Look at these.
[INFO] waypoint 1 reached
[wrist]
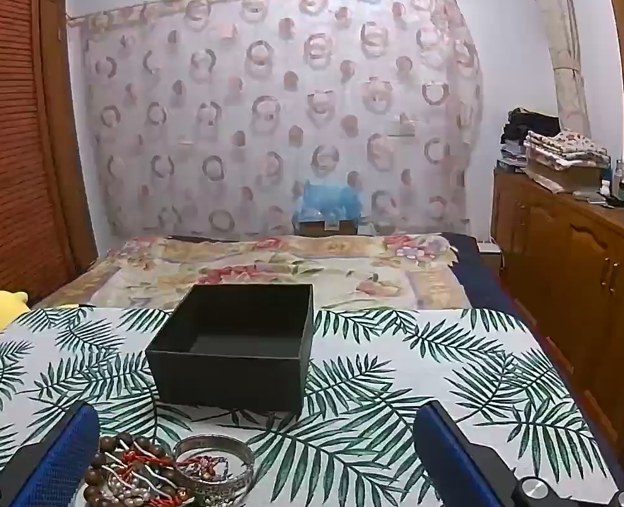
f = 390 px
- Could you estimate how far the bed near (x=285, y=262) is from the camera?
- around 1.37 m
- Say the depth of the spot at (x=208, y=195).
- around 2.19 m
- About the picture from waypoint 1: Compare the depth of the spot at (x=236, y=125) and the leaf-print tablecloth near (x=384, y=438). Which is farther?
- the spot at (x=236, y=125)
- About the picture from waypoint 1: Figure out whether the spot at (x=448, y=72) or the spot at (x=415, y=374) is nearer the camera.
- the spot at (x=415, y=374)
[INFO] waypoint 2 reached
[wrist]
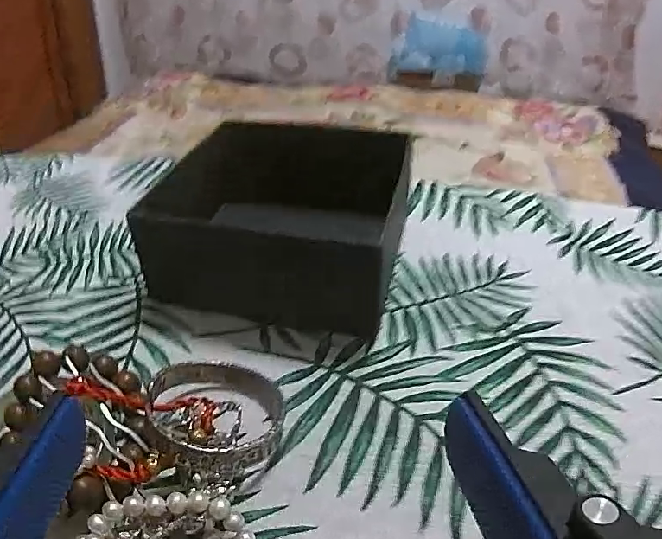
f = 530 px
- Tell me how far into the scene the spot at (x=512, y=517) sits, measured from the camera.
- around 0.08 m
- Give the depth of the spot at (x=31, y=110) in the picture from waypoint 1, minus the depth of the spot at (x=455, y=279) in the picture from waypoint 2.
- 0.77 m
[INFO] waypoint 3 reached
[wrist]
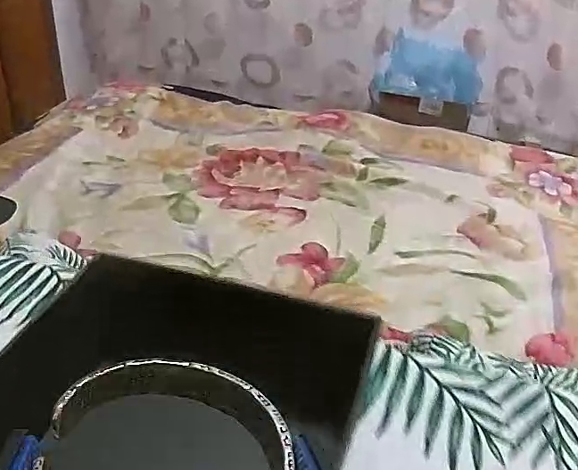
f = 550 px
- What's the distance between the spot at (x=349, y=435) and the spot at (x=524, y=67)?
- around 1.90 m
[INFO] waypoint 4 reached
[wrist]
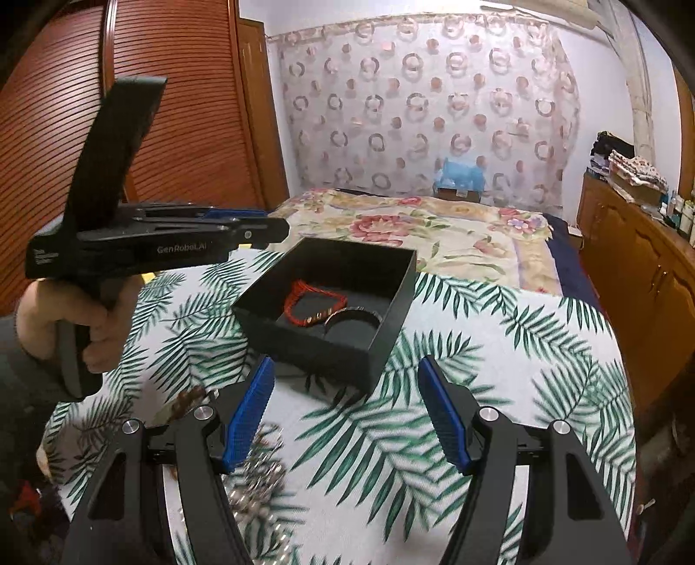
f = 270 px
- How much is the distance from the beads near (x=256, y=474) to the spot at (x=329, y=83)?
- around 2.29 m
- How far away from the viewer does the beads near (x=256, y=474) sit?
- around 0.15 m
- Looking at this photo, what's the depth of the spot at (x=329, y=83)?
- around 1.61 m
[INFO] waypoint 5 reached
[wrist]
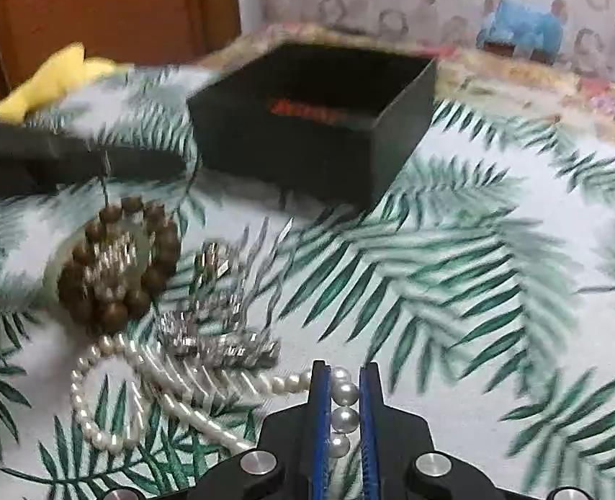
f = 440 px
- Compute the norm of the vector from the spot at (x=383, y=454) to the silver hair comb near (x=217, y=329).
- around 0.14 m
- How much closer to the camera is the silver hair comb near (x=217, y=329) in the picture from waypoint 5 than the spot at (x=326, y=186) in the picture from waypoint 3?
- 0.85 m
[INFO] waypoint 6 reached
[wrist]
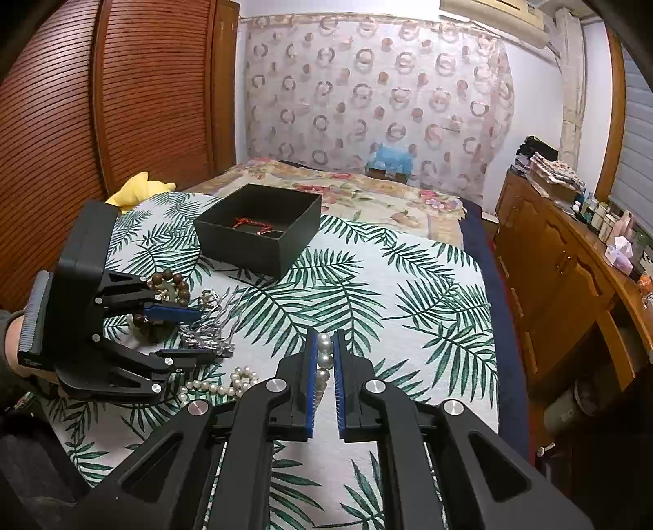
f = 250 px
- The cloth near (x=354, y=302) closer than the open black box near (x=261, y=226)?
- yes
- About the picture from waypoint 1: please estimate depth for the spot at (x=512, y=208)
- around 1.90 m
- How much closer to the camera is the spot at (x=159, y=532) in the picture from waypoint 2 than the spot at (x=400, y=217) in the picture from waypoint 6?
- 0.90 m
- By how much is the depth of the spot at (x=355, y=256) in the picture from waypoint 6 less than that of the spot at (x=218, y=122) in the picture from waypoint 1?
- 1.73 m
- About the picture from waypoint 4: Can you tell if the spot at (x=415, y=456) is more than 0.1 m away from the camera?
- yes
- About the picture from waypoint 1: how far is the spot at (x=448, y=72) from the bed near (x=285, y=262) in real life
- around 1.46 m
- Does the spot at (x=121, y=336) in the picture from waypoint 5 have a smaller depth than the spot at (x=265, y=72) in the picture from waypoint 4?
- yes
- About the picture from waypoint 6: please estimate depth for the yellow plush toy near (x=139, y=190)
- around 0.63 m
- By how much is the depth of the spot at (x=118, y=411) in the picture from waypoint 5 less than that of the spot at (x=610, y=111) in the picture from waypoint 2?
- 1.11 m
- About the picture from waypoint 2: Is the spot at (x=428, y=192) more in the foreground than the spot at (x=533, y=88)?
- yes
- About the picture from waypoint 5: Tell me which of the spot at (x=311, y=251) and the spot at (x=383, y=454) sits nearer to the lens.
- the spot at (x=383, y=454)
